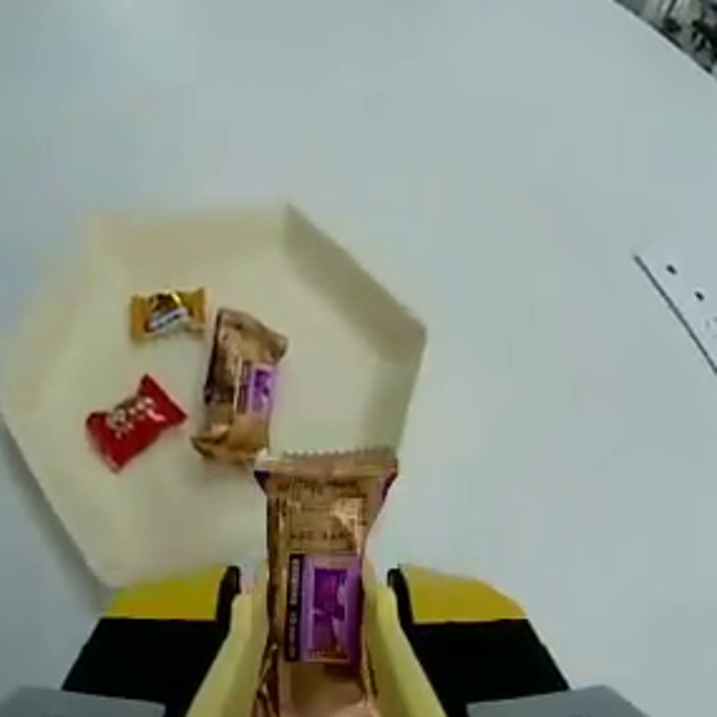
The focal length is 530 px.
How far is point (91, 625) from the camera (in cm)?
20.5
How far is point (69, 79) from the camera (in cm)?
41.8
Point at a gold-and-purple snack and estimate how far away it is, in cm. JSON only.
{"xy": [245, 350], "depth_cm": 25.8}
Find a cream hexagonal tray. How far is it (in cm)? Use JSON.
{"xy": [167, 514], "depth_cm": 23.5}
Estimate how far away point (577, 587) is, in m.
0.237
